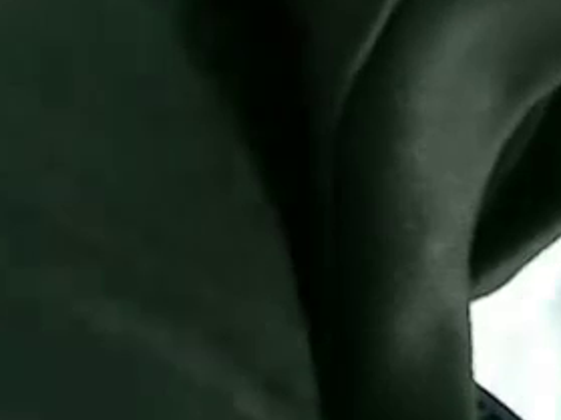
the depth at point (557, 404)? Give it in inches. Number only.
12.9

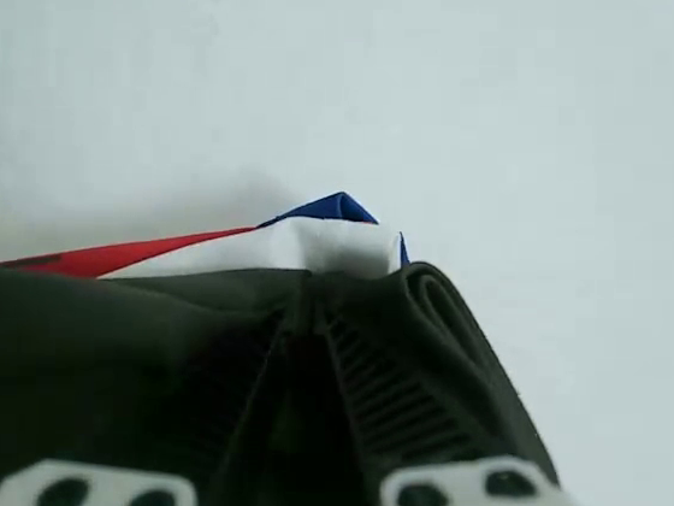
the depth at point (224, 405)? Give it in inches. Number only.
3.7

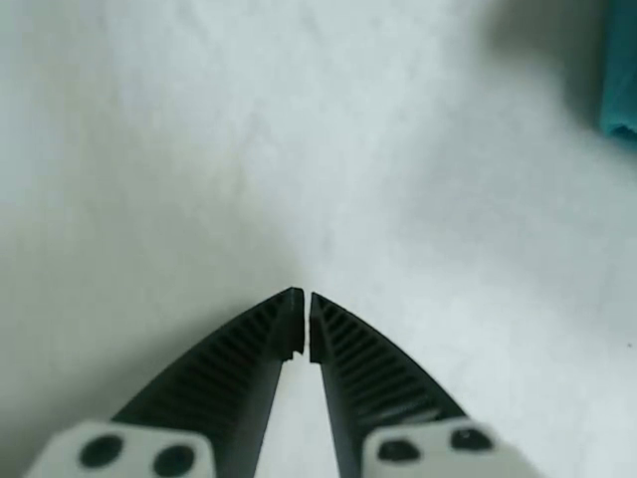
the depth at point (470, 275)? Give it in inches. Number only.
5.6

